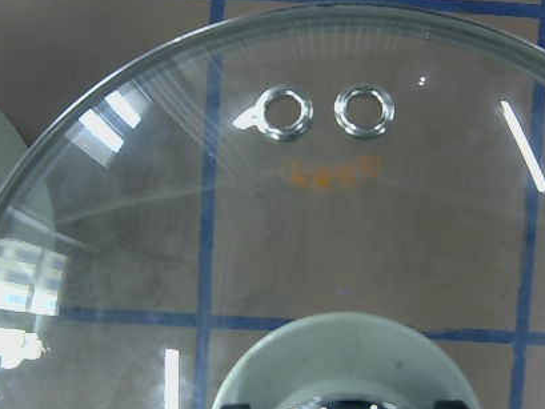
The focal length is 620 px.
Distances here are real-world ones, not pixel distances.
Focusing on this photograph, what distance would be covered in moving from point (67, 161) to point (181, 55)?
5.4 cm

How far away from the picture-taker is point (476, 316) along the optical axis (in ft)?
1.462

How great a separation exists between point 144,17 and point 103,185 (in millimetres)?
246

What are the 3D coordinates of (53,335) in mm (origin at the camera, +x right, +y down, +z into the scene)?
(-83, 49, 237)

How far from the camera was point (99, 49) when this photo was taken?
442 millimetres

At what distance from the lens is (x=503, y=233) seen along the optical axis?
0.424m

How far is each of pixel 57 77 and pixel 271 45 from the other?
286 mm

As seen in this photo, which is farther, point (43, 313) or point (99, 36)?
point (99, 36)

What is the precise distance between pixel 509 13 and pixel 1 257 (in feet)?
1.222

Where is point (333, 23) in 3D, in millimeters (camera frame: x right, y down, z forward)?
(20, -59, 198)

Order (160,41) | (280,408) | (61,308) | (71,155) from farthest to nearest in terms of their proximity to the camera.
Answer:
1. (160,41)
2. (61,308)
3. (71,155)
4. (280,408)

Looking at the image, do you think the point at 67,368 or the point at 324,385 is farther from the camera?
the point at 67,368

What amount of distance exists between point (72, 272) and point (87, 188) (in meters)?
0.034

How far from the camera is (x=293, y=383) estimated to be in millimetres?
148

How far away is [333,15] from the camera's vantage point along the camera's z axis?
0.646 feet

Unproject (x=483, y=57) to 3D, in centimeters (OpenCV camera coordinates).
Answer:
(6.8, -4.7, 19.5)

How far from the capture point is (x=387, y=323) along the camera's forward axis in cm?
15.7

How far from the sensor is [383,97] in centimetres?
21.7

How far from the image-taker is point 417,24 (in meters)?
0.195

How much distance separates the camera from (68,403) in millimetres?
237

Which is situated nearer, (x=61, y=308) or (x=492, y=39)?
(x=492, y=39)

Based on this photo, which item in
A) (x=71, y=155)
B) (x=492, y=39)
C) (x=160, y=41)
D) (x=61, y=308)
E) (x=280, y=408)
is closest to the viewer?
(x=280, y=408)

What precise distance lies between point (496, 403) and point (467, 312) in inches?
2.86
